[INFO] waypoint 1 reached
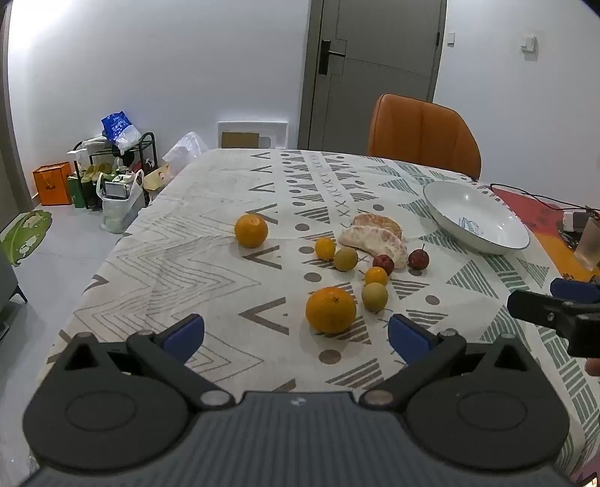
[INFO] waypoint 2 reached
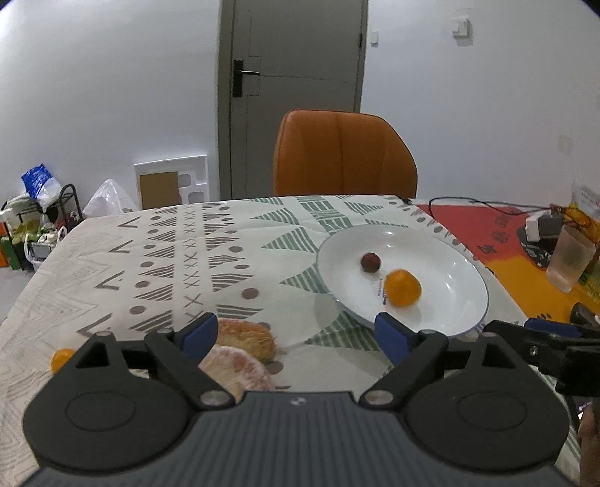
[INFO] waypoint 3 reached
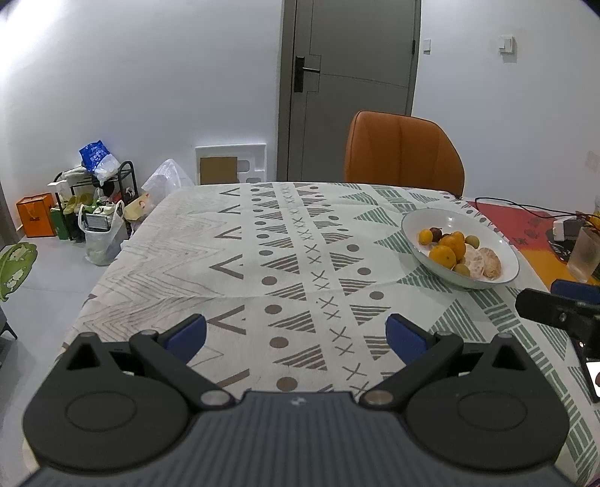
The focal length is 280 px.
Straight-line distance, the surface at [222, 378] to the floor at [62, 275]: 1.842 m.
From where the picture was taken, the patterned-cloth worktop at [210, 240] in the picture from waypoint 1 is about 0.327 m away.
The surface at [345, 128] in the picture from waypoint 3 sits 1.697 m from the camera.
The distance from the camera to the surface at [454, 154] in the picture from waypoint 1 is 0.874 m.
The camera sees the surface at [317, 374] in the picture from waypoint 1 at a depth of 0.205 m.
